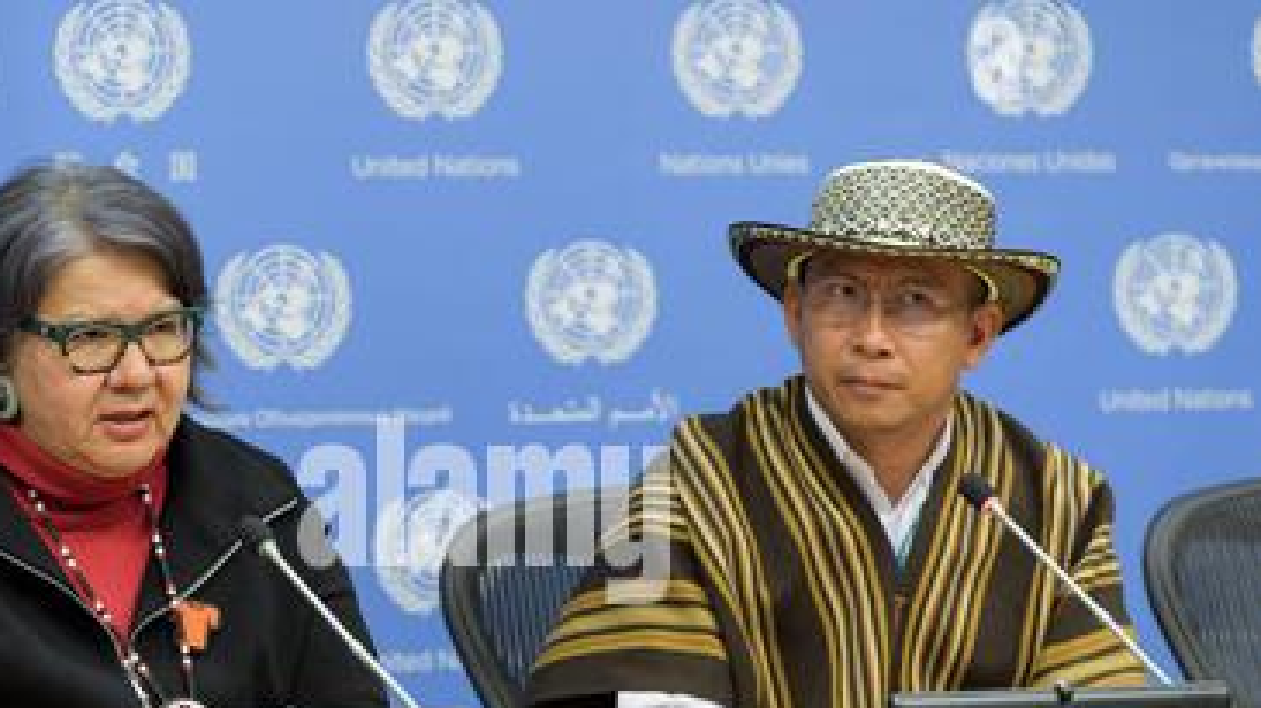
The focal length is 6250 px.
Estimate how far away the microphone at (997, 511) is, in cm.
672.1
